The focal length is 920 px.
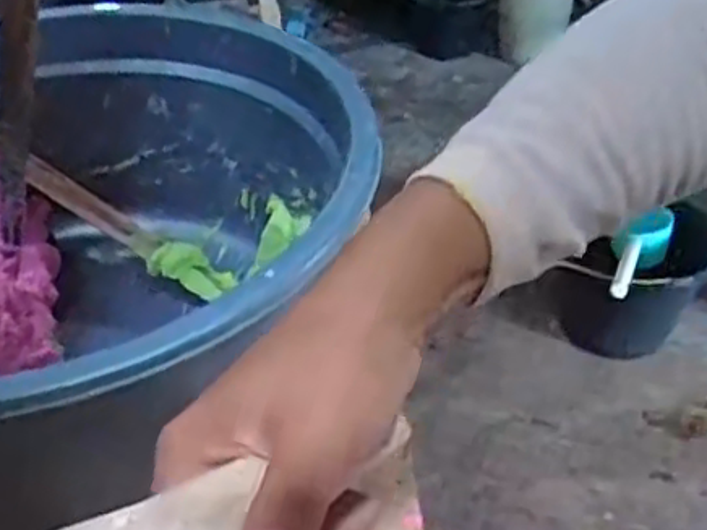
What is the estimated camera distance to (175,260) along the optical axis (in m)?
0.644

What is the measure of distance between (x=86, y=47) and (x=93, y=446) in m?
0.332

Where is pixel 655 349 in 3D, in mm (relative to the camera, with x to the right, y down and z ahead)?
(605, 170, 1892)

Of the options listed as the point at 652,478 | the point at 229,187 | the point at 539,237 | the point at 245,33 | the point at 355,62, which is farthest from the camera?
the point at 355,62

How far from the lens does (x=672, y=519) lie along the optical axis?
63.51 inches

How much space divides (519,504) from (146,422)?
1.215 metres

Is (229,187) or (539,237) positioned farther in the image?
(229,187)

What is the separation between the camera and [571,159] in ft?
1.034

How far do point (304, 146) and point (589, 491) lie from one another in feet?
4.012

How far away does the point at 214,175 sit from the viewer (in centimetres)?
71.5

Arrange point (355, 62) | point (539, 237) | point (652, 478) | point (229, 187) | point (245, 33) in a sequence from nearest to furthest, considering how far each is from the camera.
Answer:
point (539, 237) → point (245, 33) → point (229, 187) → point (652, 478) → point (355, 62)

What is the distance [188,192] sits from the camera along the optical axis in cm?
72.8

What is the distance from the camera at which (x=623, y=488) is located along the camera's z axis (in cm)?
166.0

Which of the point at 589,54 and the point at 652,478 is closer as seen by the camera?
the point at 589,54

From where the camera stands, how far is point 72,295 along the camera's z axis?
2.202ft

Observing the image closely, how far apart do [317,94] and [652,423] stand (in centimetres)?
137.2

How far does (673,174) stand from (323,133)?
300 mm

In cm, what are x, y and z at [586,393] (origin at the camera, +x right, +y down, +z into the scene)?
(44.7, 24.8, 180.8)

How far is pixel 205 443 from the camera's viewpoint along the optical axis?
265 millimetres

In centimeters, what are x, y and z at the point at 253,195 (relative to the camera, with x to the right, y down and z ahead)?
(-7.7, -5.3, 69.7)

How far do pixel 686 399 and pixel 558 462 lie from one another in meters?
0.311

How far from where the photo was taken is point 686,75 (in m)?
0.333

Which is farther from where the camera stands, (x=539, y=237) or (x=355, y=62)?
(x=355, y=62)
